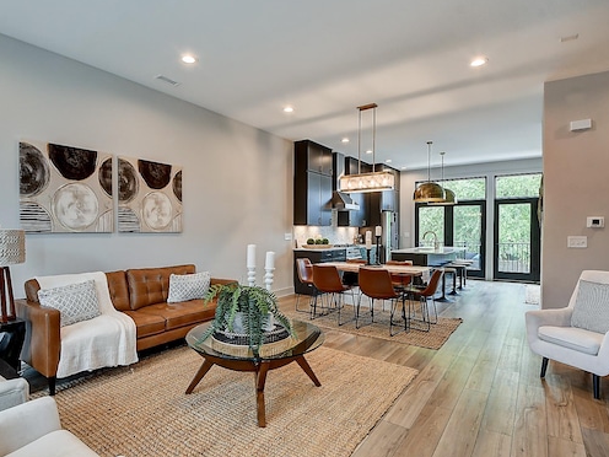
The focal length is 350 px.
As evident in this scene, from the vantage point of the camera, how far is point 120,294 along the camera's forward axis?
3700mm

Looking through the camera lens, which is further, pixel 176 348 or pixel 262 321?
pixel 176 348

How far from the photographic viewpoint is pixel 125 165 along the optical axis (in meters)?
4.06

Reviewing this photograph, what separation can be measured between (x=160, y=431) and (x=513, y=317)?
531 centimetres

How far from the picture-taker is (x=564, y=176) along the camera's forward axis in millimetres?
4421

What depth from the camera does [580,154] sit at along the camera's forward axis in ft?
14.2

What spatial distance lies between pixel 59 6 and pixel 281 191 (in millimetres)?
4574

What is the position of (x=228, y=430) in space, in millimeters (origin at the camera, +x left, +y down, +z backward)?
(510, 1344, -2253)

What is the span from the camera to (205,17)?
9.73ft

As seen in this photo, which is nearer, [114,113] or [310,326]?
[310,326]

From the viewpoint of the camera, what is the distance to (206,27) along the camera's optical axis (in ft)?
10.2

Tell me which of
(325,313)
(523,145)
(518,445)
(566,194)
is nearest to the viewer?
(518,445)

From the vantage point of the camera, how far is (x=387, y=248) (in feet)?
33.7

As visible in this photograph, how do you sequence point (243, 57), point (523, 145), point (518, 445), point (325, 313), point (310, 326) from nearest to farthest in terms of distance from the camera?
point (518, 445)
point (310, 326)
point (243, 57)
point (325, 313)
point (523, 145)

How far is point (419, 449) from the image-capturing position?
7.16 ft

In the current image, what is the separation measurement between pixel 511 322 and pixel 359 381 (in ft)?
10.8

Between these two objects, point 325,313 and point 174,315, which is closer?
point 174,315

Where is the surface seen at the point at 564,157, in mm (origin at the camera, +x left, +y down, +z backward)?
(-3005, -821, -4408)

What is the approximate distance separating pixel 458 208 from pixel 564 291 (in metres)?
6.02

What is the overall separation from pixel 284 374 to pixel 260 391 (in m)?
0.82

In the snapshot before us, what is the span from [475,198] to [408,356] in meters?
7.39

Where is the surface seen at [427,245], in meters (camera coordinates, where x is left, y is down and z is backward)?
(-3.51, 0.49, -10.48)

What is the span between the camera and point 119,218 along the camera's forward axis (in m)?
4.01
